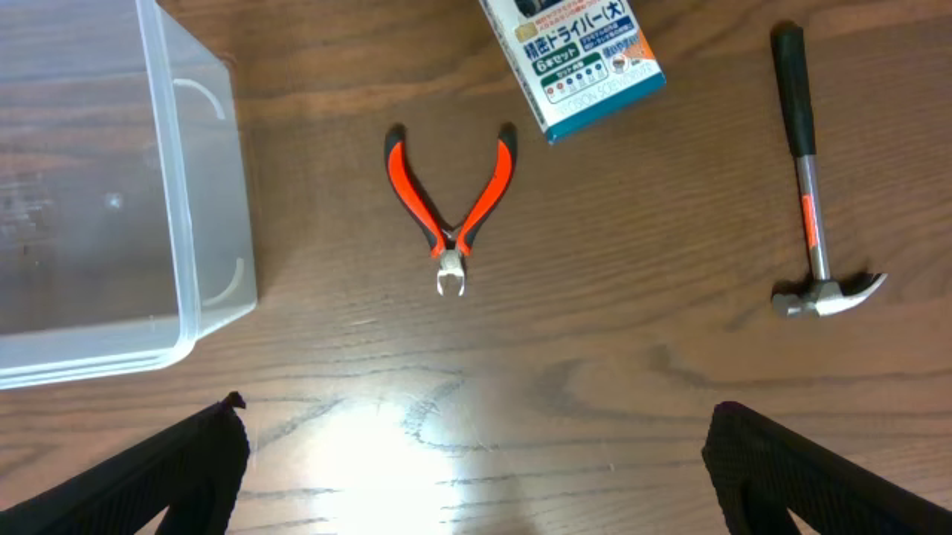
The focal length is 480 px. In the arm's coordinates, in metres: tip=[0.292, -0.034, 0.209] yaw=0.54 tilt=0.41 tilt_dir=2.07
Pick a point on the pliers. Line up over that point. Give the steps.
Pliers: pixel (451, 240)
Where the gripper would land: (467, 313)
Gap right in the picture ≈ -0.010 m
Gap up in the picture ≈ 0.048 m
Picture right, in the arm's axes = (cos(yaw), sin(yaw)) = (cos(0.54), sin(0.54)) = (0.858, 0.514)
Picture up, in the arm's axes = (-sin(yaw), cos(yaw)) = (-0.514, 0.858)
Move = gap right * picture right + gap up * picture up = -0.010 * (0.858, 0.514) + 0.048 * (-0.514, 0.858) = (-0.033, 0.036) m
New position = tip + move = (0.292, -0.034) + (-0.033, 0.036) = (0.259, 0.002) m
Distance to move = sqrt((-0.033)^2 + 0.036^2) = 0.049 m
Lined up to begin with (within 0.02 m)? 0.049 >= 0.02, so no
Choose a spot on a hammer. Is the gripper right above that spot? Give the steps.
Hammer: pixel (824, 299)
Where the gripper would land: (467, 313)
Gap right in the picture ≈ 0.223 m
Gap up in the picture ≈ 0.011 m
Picture right, in the arm's axes = (cos(yaw), sin(yaw)) = (cos(0.54), sin(0.54)) = (0.858, 0.514)
Picture up, in the arm's axes = (-sin(yaw), cos(yaw)) = (-0.514, 0.858)
Move = gap right * picture right + gap up * picture up = 0.223 * (0.858, 0.514) + 0.011 * (-0.514, 0.858) = (0.186, 0.124) m
New position = tip + move = (0.292, -0.034) + (0.186, 0.124) = (0.478, 0.090) m
Distance to move = sqrt(0.186^2 + 0.124^2) = 0.224 m
Lined up (within 0.02 m)? 0.224 >= 0.02, so no
